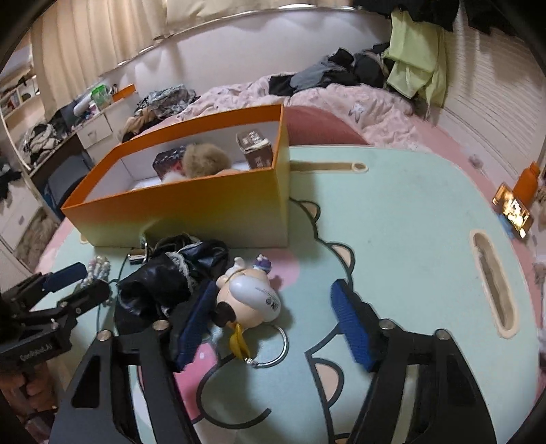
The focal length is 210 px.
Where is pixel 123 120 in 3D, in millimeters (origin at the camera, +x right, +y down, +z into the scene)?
(-1028, -757, 1047)

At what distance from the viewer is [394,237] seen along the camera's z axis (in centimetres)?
14.1

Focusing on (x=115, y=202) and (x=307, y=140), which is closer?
(x=115, y=202)

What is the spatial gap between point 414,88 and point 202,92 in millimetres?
1289

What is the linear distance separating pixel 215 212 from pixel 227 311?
0.059 meters

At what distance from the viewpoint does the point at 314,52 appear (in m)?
0.939

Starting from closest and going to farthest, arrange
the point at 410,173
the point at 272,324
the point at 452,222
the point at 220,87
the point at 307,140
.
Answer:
the point at 272,324, the point at 452,222, the point at 410,173, the point at 307,140, the point at 220,87

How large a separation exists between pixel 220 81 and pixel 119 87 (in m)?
0.872

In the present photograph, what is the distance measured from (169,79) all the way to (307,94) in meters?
1.156

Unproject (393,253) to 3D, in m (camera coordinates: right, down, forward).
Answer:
(0.087, 0.018, 0.133)

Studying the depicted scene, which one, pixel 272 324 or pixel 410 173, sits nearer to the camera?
pixel 272 324

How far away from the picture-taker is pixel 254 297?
0.315 ft

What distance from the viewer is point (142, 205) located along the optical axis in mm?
124

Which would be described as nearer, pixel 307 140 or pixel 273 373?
pixel 273 373

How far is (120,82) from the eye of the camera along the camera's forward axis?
39.54 inches

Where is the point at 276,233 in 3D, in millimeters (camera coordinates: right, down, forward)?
(3, 3, 136)

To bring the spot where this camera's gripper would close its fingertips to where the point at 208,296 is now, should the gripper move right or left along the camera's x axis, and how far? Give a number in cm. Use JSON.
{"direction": "left", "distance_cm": 3.2}

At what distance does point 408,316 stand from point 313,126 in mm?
256

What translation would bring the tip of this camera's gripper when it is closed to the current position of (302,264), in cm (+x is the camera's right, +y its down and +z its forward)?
(2.0, -1.2, 1.1)

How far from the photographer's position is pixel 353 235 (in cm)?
14.9

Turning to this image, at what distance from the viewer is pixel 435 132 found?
0.626 m

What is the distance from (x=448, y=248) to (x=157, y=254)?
0.220 meters

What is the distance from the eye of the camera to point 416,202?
16.0cm

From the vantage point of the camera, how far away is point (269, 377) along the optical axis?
0.094 m

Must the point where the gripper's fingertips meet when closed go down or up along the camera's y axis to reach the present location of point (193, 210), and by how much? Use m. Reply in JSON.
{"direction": "up", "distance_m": 0.048}

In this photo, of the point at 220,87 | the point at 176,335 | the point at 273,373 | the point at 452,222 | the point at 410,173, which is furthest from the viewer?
the point at 220,87

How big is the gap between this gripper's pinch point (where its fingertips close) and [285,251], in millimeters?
30
